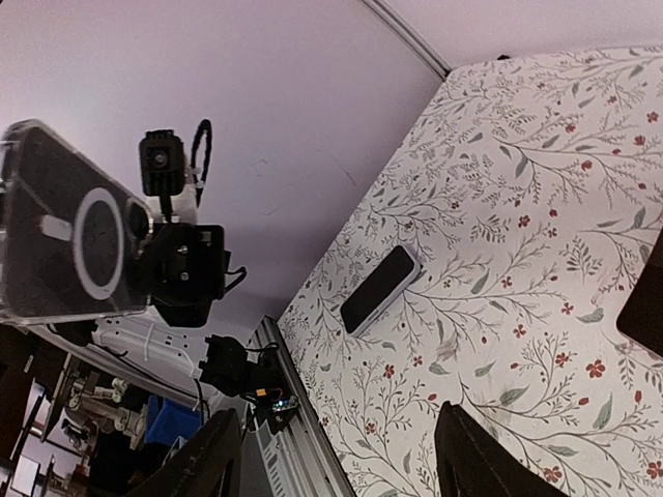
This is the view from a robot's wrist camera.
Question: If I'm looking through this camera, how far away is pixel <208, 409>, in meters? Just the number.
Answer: 0.785

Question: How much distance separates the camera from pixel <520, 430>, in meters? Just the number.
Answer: 0.257

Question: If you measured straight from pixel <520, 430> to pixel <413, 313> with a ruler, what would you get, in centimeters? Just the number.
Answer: 21.7

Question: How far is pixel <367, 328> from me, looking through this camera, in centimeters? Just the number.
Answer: 50.6

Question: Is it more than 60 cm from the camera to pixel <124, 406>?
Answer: yes

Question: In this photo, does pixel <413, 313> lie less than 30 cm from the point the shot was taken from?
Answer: no

